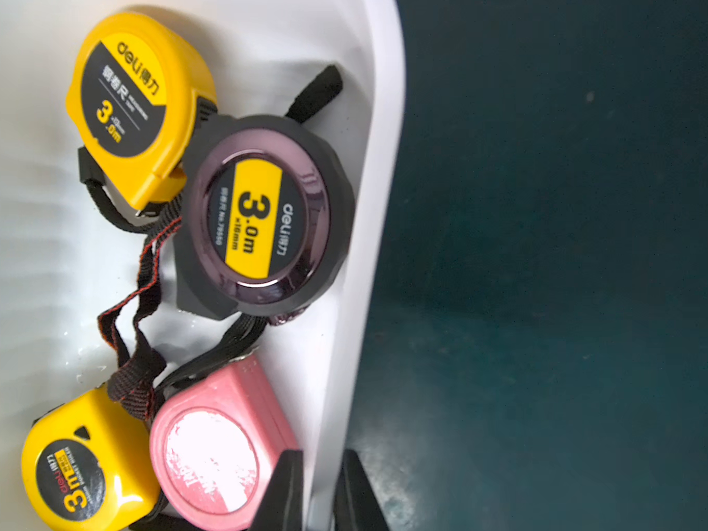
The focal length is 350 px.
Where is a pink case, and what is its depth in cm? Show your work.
Location: (222, 435)
Edges: (160, 483), (287, 422)
Size in the image = √((287 − 160)² + (483 − 422)²) = 141 px
True size ≈ 5.4 cm
Distance from the camera = focal length × true size / size in the image = 350 × 5.4 / 141 = 13.4 cm
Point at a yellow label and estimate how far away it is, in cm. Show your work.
Location: (256, 173)
Edges: (231, 215), (275, 221)
Size in the image = √((275 − 231)² + (221 − 215)²) = 44 px
True size ≈ 1.4 cm
Distance from the camera = focal length × true size / size in the image = 350 × 1.4 / 44 = 11.1 cm
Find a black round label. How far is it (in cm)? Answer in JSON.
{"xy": [69, 474], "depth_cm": 14.4}
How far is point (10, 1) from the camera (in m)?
0.116
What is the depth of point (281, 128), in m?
0.102
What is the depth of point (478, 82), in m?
0.131
